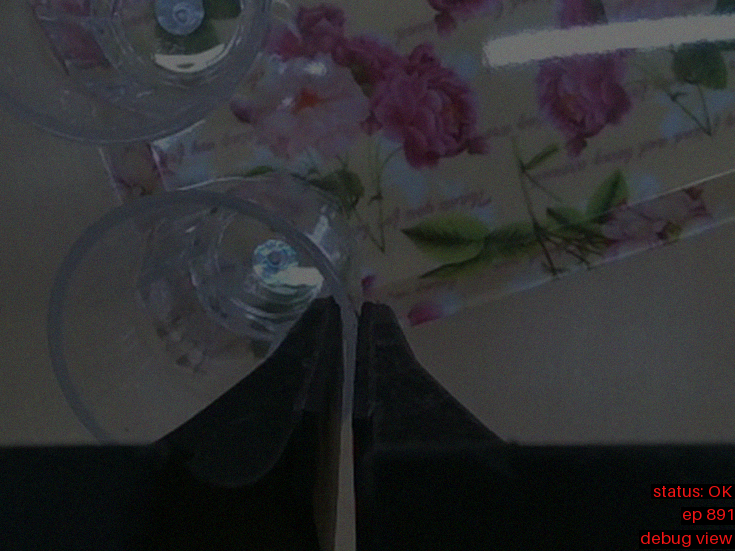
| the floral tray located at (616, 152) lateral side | Right |
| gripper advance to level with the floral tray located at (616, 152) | 3 in |
